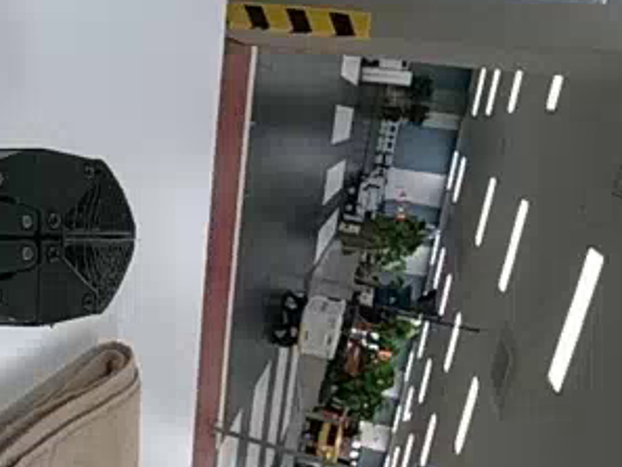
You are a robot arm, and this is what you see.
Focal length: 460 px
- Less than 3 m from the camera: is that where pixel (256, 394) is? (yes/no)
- no
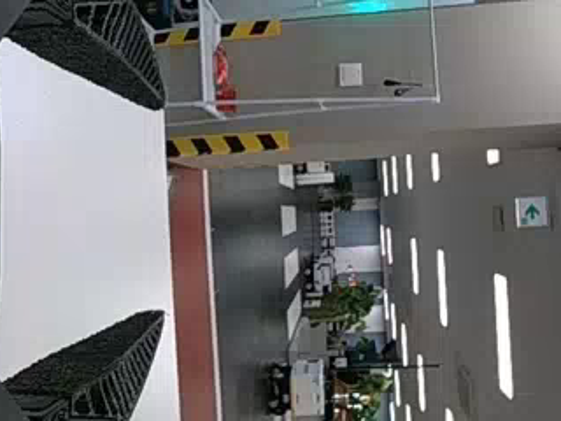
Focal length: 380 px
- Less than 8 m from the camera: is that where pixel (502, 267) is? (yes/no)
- yes
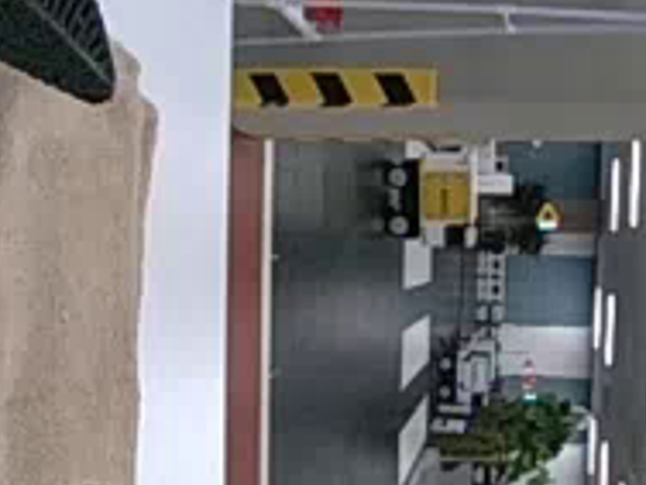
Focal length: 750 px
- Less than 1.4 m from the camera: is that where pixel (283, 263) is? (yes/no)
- no
